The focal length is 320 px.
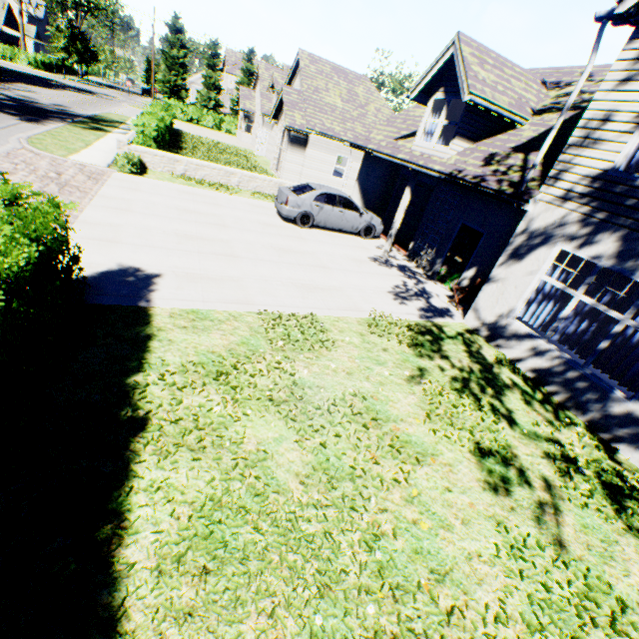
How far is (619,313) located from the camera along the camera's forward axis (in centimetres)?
628

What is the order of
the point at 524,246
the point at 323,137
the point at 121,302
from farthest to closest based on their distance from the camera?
the point at 323,137 > the point at 524,246 > the point at 121,302

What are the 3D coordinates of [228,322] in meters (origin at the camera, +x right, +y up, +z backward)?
(-1.75, -0.07, -6.11)

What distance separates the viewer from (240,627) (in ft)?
8.48

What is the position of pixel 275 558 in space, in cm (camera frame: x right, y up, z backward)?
(-42, -229, -305)

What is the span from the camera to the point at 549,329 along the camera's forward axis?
721 cm

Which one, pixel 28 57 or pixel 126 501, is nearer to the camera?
pixel 126 501

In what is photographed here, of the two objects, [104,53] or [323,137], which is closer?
[323,137]

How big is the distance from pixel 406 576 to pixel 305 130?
22.2 m

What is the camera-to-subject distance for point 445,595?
318 centimetres

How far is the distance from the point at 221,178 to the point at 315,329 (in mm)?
12453

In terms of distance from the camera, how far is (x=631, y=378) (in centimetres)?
615

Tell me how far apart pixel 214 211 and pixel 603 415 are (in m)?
12.4

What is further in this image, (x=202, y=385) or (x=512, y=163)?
(x=512, y=163)

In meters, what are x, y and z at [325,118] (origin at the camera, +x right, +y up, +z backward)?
(0.43, 13.26, -21.06)

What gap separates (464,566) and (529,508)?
1.56m

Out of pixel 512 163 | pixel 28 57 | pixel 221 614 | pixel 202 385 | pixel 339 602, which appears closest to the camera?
pixel 221 614

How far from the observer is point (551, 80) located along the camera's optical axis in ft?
37.8

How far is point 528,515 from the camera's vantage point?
13.9 ft

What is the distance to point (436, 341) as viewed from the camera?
778 centimetres

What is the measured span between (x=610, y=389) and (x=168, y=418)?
7.80 metres

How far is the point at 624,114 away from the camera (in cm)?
612

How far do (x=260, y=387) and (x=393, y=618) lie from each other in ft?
9.98
